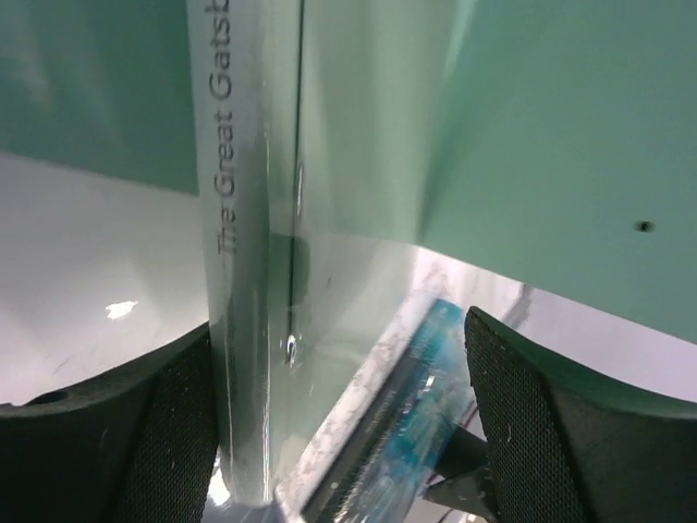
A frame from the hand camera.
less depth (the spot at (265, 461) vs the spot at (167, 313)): The spot at (265, 461)
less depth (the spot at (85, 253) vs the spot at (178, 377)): The spot at (178, 377)
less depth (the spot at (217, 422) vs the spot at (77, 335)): The spot at (217, 422)
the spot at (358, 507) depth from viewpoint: 0.34m
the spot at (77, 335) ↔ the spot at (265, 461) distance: 0.09m
